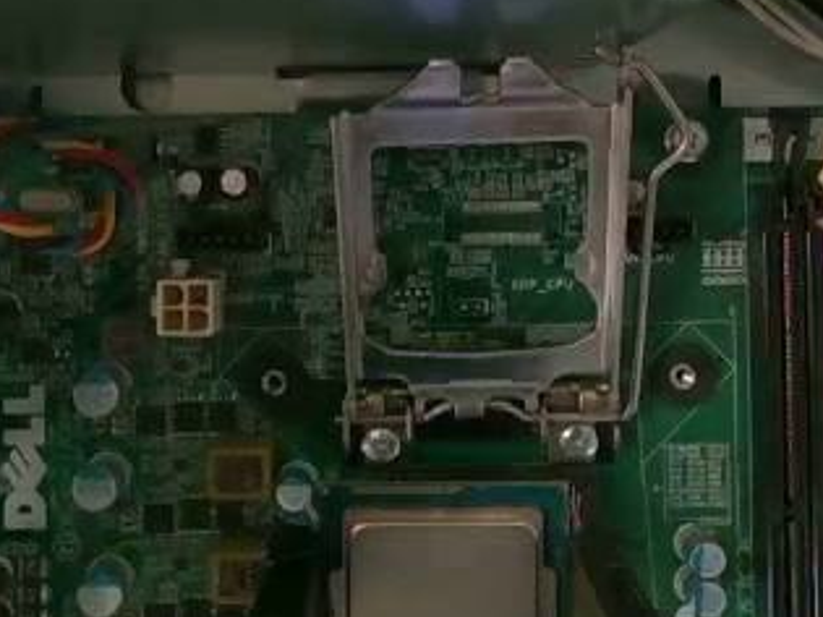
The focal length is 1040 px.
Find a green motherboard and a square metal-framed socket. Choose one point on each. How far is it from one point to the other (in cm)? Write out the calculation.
Green motherboard: at (40, 430), depth ≈ 19.2 cm
Square metal-framed socket: at (552, 385), depth ≈ 18.7 cm
Difference in the image plane ≈ 9.5 cm
Depth difference = 19.2 − 18.7 = 0.5 cm
Distance = √(difference in the image plane² + depth difference²) = √(9.5² + 0.5²) = 9.5 cm
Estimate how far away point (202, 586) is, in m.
0.191
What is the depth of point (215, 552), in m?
0.190
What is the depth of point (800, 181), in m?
0.187
